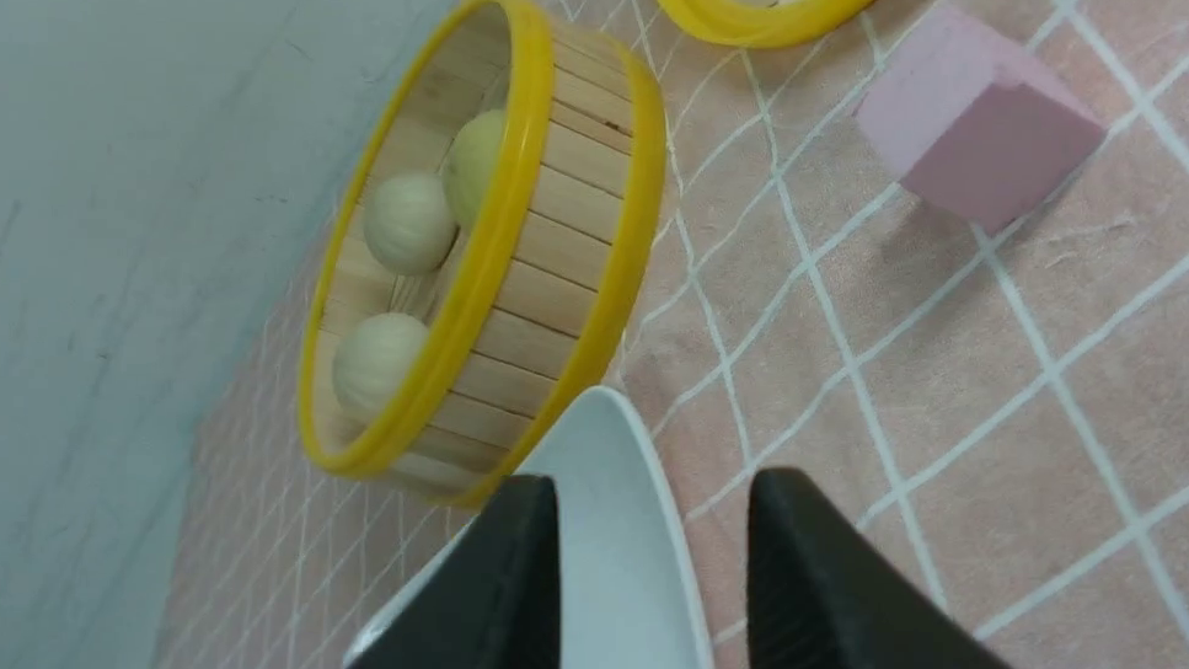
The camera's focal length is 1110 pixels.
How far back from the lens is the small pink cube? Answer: 24 centimetres
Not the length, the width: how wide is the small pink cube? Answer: 5 centimetres
